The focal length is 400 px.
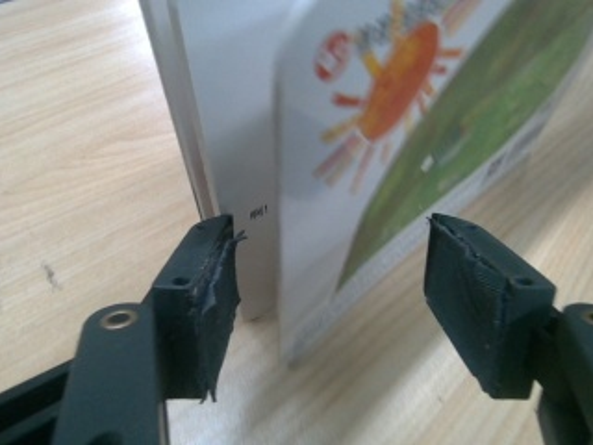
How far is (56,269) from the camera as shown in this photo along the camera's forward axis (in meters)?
0.171

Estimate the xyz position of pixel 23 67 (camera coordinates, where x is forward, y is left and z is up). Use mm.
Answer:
(273, 189, 107)

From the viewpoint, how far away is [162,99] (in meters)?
0.250

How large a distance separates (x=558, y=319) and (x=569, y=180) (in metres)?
0.179

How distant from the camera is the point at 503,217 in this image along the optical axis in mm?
192

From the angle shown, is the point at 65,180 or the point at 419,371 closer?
the point at 419,371

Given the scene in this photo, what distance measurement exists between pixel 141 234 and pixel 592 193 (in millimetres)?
222

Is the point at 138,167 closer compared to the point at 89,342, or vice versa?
the point at 89,342

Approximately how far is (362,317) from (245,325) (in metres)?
0.046

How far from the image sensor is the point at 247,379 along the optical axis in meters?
0.144

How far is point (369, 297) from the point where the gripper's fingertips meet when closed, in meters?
0.061

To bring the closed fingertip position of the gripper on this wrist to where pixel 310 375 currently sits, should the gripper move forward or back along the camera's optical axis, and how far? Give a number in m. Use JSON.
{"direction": "forward", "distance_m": 0.031}

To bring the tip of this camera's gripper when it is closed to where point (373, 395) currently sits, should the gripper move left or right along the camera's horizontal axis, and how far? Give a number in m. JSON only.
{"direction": "right", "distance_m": 0.019}

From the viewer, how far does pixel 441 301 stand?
3.64 inches

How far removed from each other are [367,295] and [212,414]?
7.4cm

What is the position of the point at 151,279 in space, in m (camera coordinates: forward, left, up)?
(0.169, 0.062, -0.024)

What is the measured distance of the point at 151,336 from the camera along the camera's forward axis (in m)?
0.062

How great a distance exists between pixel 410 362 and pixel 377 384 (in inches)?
0.61

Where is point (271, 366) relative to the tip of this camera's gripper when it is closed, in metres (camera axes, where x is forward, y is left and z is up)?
(0.033, 0.017, -0.045)

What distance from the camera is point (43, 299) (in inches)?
6.37

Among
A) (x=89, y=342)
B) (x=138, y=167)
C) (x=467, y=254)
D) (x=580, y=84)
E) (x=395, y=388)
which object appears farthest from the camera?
(x=580, y=84)

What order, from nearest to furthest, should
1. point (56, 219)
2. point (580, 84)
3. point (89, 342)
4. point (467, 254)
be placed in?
point (89, 342), point (467, 254), point (56, 219), point (580, 84)

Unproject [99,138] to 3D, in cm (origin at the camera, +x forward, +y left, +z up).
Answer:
(22.6, 11.2, 4.8)

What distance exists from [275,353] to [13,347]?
99 millimetres

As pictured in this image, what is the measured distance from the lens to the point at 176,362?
2.80 inches

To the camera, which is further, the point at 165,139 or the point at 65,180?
the point at 165,139

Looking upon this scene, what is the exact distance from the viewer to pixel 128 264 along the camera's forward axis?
0.568 ft
